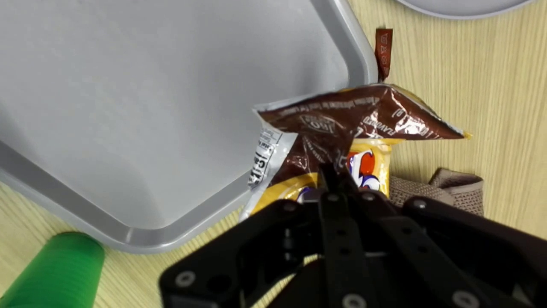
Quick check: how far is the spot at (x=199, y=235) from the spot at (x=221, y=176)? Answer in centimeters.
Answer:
8 cm
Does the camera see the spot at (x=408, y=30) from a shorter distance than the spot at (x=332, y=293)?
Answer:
nope
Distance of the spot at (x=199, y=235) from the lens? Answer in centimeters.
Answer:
34 cm
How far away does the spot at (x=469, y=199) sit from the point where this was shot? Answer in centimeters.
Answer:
34 cm
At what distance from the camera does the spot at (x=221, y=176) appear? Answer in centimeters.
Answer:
30 cm
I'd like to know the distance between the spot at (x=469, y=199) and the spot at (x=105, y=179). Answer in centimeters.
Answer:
37 cm
